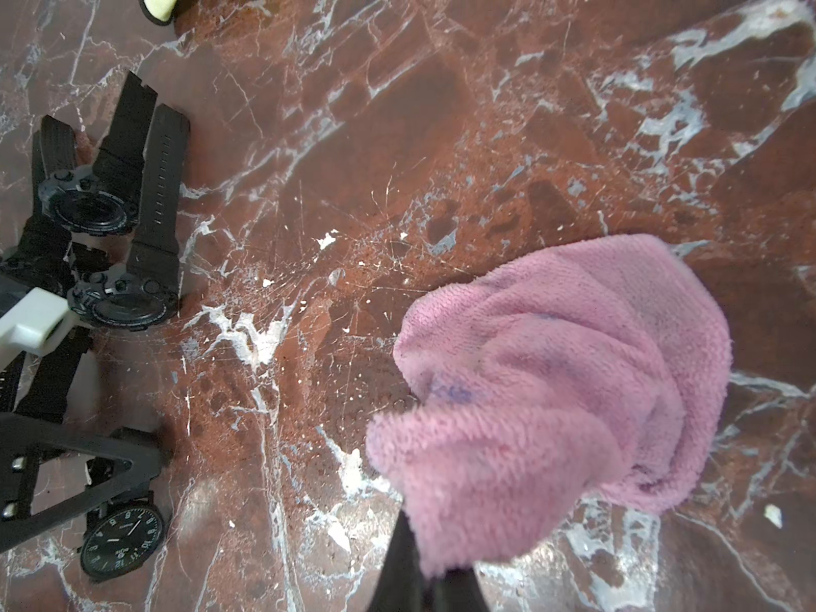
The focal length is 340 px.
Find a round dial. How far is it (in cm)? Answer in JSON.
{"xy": [124, 538], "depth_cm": 21.6}
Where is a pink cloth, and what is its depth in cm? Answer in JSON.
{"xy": [590, 320], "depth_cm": 14.5}
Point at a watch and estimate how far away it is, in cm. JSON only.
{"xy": [90, 196], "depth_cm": 24.2}
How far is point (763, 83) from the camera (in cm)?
15.0
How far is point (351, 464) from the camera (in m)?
0.195
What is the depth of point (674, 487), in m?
0.137
